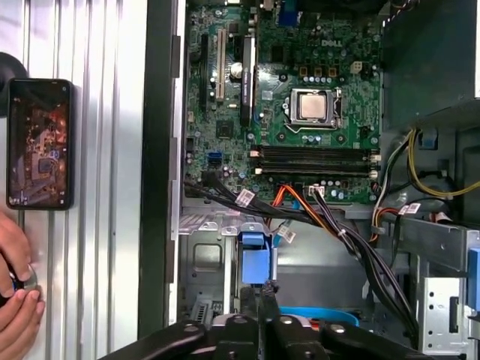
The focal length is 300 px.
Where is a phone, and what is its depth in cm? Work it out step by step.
Pixel: (40, 142)
Edge pixels: (40, 79), (40, 209)
Apparent span = 209 - 79 = 130 px
Actual span ≈ 16.5 cm
Depth = focal length · actual span / apparent span = 300 · 16.5 / 130 = 38.1 cm
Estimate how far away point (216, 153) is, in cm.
36.2
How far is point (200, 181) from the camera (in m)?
0.358
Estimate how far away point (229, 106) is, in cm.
36.7
